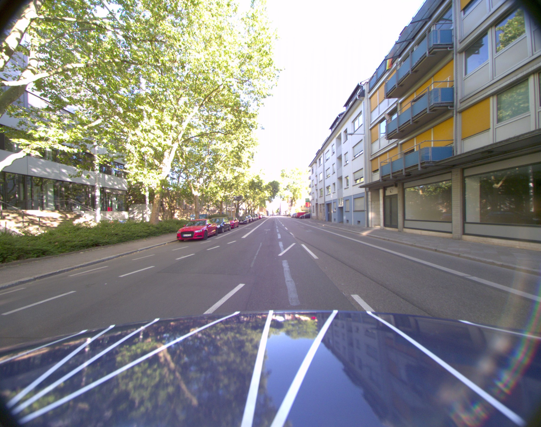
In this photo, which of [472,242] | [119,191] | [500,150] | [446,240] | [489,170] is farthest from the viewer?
[119,191]

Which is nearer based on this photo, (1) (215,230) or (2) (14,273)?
(2) (14,273)

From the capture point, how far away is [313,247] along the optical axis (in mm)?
9272

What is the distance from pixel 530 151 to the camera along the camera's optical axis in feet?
20.7

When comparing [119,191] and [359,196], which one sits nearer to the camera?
[359,196]

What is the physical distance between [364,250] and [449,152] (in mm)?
6250

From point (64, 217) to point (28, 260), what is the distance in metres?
11.7

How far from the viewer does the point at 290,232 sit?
665 inches

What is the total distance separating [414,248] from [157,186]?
15658 millimetres

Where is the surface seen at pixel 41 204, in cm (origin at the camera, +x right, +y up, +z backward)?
(-2254, 108, -1859)

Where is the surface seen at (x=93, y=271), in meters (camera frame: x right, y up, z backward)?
(-6.03, -1.90, -6.44)

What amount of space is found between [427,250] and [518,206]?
1131 cm

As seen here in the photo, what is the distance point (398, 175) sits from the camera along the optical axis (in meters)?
11.1

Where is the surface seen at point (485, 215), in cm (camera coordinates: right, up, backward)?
(1431, -1, -1272)

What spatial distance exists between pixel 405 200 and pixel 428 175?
94.6 inches

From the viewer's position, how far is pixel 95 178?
19.0 m

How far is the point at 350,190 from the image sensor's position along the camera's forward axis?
21.5 m

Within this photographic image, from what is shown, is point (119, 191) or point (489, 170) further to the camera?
point (119, 191)

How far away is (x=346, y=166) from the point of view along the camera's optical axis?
22425 mm

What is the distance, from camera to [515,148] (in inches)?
248

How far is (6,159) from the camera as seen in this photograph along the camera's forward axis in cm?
670

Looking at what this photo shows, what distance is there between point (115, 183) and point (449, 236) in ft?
114

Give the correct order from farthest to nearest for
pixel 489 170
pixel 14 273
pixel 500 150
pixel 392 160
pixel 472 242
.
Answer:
pixel 392 160, pixel 472 242, pixel 489 170, pixel 500 150, pixel 14 273
